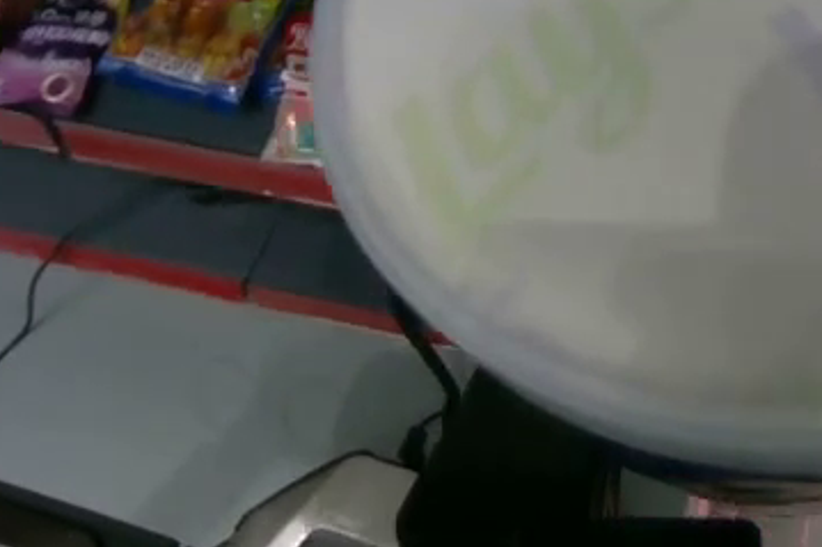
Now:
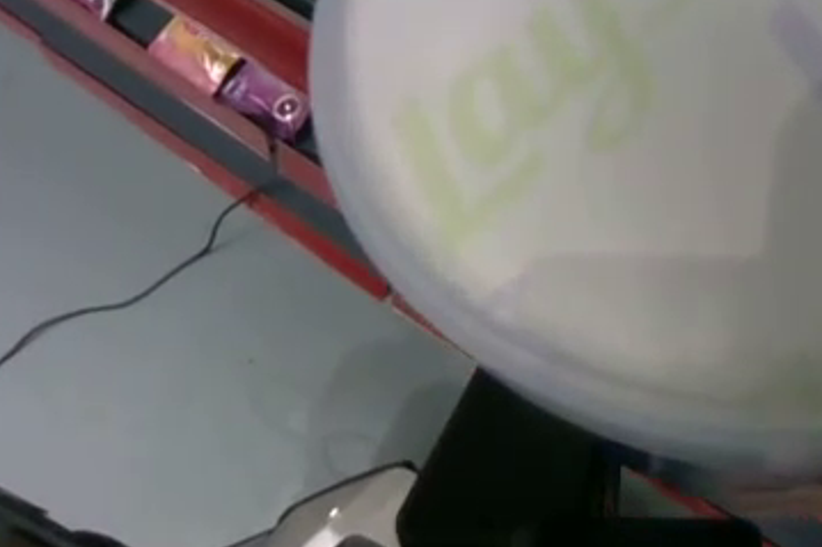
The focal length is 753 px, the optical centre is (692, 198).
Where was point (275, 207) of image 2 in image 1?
[98, 252]
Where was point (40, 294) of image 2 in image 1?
out of view
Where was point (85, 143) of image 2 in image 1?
out of view
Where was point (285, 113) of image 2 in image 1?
[56, 93]
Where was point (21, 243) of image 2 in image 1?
out of view
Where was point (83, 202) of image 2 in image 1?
out of view
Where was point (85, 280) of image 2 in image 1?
out of view
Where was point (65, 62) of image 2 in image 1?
out of view
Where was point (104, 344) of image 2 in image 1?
out of view
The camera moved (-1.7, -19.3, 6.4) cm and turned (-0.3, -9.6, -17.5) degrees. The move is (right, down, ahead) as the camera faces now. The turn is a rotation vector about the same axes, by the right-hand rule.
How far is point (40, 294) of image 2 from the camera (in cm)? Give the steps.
Match in image 1: out of view, so can't triangulate
Depth ≈ 128.8 cm
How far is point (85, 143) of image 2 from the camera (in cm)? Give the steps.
Match in image 1: out of view, so can't triangulate
Depth ≈ 137.0 cm
